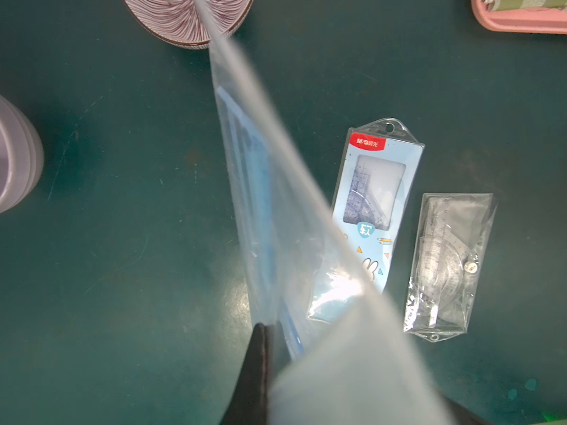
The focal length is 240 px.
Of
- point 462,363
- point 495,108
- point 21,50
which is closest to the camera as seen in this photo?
point 21,50

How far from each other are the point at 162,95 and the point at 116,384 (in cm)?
34.6

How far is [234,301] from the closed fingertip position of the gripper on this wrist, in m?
0.214

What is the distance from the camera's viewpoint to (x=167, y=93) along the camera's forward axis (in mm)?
237

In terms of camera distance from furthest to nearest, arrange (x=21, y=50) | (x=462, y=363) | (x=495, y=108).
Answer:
(x=462, y=363)
(x=495, y=108)
(x=21, y=50)

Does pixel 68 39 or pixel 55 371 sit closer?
pixel 68 39

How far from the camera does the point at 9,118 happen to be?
0.179 m

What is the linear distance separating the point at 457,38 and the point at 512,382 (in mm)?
431

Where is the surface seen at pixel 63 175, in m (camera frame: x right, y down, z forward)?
(-0.241, -0.038, 0.241)

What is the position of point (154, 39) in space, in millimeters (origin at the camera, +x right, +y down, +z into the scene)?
(-131, -163, 225)

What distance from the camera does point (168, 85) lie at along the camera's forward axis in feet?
0.773

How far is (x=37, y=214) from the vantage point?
0.808ft

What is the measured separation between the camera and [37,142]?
0.671ft

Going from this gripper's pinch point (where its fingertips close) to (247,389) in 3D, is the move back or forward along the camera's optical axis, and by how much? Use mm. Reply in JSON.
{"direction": "back", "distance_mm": 31}

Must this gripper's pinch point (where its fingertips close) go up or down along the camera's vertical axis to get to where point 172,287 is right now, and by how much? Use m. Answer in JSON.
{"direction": "down", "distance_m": 0.037}

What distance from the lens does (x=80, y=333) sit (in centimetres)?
28.2

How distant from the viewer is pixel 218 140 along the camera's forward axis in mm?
253

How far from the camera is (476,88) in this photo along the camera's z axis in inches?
10.76

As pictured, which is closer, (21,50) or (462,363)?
(21,50)

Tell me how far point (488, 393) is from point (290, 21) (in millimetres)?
521

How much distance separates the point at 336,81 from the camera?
0.255m

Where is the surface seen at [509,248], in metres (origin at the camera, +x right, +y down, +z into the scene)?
(0.278, 0.041, 0.321)

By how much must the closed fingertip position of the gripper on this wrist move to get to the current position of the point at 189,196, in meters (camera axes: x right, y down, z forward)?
(-0.099, -0.065, 0.165)

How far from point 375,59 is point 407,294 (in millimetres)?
262

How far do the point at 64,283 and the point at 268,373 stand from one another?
324mm

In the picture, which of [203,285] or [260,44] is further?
[203,285]

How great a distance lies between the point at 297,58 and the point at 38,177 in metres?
0.280
